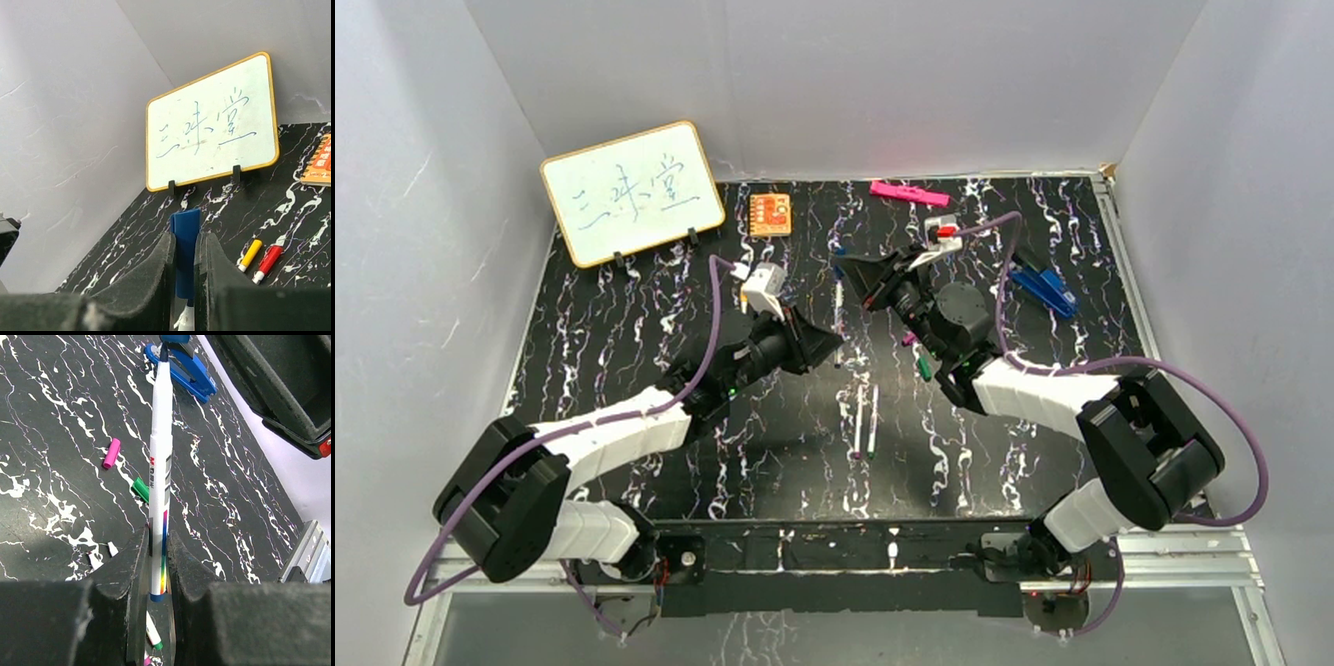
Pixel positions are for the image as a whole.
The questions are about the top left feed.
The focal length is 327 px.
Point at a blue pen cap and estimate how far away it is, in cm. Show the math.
Position in the image: (185, 249)
Edges: (181, 297), (185, 211)
Size in pixels = √((185 − 181)² + (297 − 211)²) = 86 px
Real size ≈ 4.0 cm
Distance = focal length × real size / size in pixels = 327 × 4.0 / 86 = 15.2 cm
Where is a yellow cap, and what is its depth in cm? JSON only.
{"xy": [250, 252], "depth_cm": 44.3}
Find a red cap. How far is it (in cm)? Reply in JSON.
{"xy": [270, 261], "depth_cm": 41.6}
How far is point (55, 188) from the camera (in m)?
0.675
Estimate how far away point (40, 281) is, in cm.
68.1
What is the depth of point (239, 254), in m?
0.464
